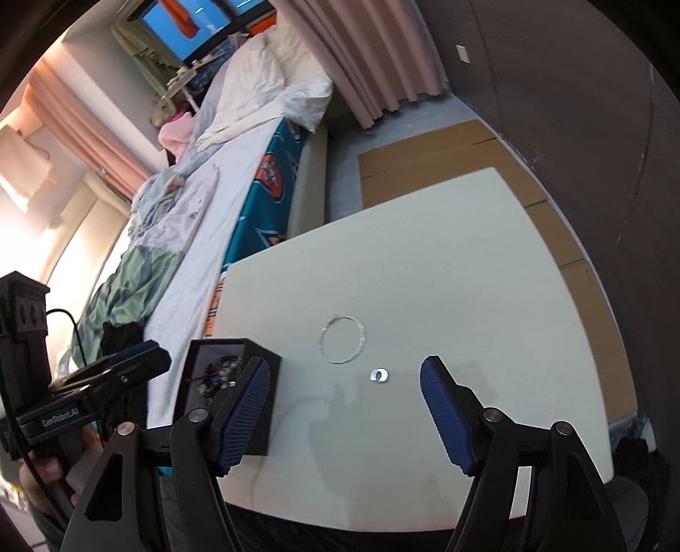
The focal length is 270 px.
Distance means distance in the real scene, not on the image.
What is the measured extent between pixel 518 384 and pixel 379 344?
0.433ft

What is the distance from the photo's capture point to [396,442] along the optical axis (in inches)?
7.30

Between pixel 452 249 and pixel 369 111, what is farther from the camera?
pixel 369 111

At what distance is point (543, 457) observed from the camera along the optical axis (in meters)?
0.05

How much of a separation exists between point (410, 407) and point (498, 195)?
0.25 metres

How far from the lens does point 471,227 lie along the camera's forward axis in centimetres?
26.1

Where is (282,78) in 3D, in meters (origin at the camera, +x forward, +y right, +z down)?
(1.167, -0.319, -1.100)

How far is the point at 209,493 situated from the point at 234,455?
1.04 inches

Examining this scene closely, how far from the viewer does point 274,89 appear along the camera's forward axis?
1.13 meters

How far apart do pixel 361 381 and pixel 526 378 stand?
146mm

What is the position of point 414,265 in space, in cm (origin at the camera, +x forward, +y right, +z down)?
(27.3, 7.8, -1.2)

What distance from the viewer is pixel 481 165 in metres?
0.90

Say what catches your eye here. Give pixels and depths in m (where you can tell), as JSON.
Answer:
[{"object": "small silver ring", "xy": [379, 375]}, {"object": "white table", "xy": [426, 263], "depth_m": 0.266}, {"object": "black box", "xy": [273, 379]}, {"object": "thin silver wire bangle", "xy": [342, 338]}]

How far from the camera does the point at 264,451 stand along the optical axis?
8.89 inches

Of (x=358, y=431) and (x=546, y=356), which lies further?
(x=358, y=431)

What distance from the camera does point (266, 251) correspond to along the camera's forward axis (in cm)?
41.3

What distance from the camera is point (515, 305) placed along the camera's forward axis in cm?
19.7

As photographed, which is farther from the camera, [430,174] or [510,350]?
[430,174]
